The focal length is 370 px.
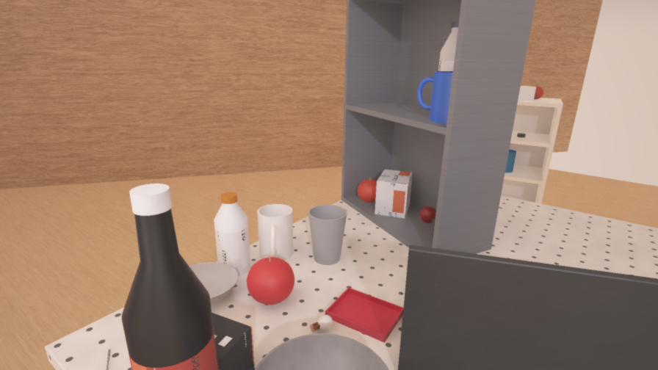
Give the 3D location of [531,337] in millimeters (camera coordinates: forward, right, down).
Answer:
(397, 219, 165)

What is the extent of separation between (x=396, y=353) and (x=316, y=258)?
0.277m

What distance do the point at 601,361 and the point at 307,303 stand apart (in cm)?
41.4

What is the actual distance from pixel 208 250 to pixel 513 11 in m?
2.118

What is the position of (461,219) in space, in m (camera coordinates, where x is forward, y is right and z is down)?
(0.760, 0.274, 0.071)

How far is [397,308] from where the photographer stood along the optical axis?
24.45 inches

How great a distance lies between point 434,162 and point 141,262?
0.795 m

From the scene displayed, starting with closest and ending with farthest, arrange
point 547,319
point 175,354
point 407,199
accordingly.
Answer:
point 175,354
point 547,319
point 407,199

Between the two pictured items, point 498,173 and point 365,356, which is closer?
point 365,356

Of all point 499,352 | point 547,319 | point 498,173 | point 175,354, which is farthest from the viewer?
point 498,173

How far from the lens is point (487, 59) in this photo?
25.98 inches

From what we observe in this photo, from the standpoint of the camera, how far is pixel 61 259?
219.6cm

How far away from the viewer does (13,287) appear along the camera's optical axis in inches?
75.88

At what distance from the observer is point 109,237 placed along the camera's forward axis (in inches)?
97.21

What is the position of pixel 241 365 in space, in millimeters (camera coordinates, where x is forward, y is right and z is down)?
(460, -109, 226)

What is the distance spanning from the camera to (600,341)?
0.375 metres

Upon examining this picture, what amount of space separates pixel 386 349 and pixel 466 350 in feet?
0.465

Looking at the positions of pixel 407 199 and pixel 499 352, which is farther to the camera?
pixel 407 199

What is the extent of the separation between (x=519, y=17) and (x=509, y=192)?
1741 millimetres

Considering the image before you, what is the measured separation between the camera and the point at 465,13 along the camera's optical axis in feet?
1.999

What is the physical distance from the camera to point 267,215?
2.644 feet

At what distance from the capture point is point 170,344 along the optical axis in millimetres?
315
